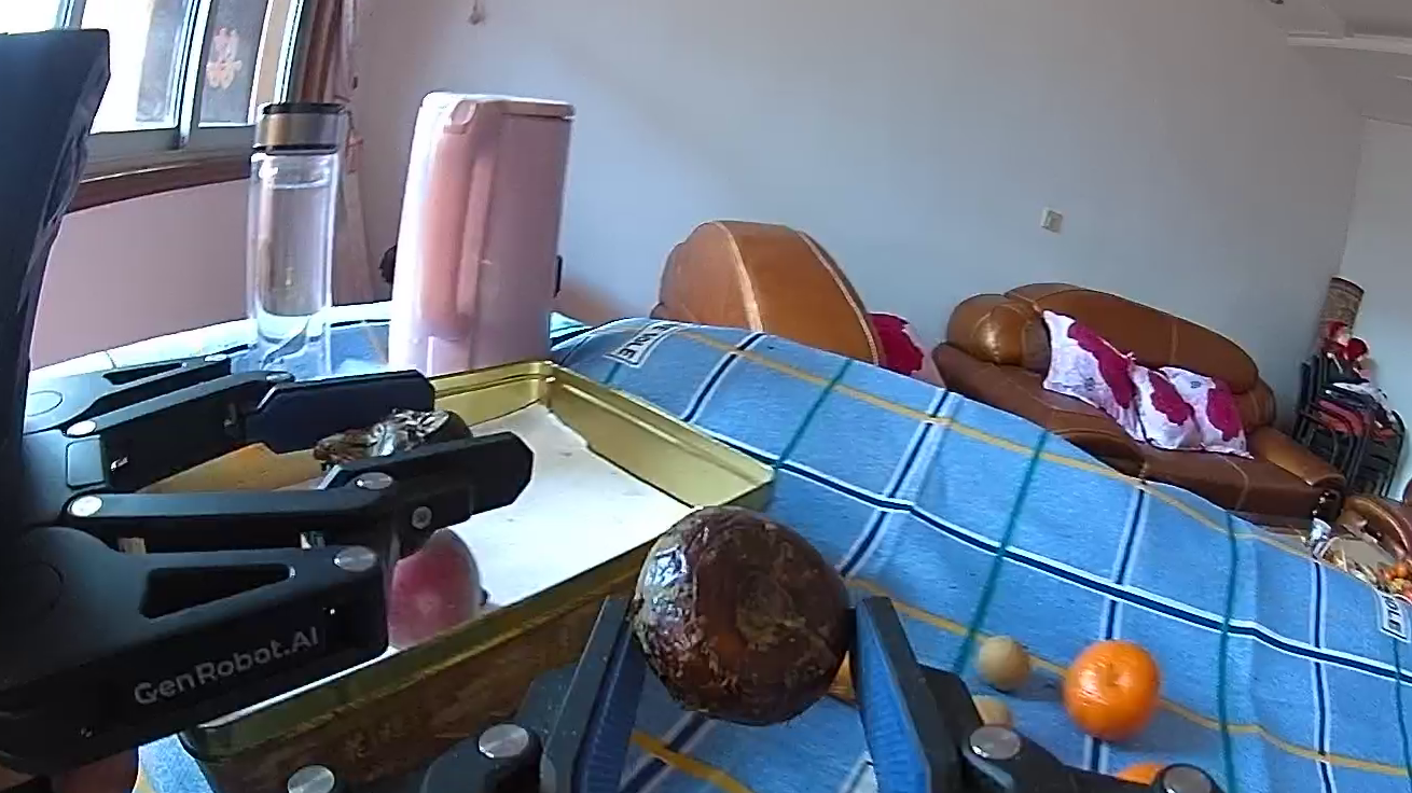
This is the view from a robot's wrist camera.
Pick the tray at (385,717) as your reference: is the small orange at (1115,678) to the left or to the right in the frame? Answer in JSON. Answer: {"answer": "right"}
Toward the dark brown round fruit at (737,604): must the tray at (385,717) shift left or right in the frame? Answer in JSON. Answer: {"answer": "right"}
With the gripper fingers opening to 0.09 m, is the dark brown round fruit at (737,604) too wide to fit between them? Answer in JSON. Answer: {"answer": false}
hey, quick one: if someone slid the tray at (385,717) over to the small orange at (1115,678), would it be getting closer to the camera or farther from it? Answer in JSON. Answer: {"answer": "farther"}
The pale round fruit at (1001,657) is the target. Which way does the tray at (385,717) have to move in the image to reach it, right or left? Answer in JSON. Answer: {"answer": "right"}
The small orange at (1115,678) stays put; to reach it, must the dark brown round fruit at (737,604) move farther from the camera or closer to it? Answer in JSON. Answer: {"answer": "farther"}
